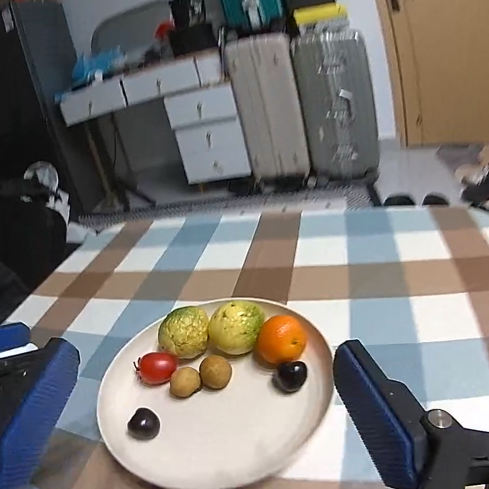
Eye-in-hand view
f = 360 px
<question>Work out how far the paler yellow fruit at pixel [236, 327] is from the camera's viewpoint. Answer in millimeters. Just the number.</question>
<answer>291</answer>
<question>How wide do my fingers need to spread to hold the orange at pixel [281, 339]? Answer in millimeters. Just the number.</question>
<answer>39</answer>
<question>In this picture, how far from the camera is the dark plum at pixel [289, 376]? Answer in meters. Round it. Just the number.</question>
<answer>0.26</answer>
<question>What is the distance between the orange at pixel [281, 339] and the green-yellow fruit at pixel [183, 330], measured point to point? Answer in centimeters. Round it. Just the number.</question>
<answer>8</answer>
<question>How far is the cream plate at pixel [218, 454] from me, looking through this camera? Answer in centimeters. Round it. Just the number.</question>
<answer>23</answer>
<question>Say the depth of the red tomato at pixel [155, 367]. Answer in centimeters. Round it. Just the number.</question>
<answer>29</answer>
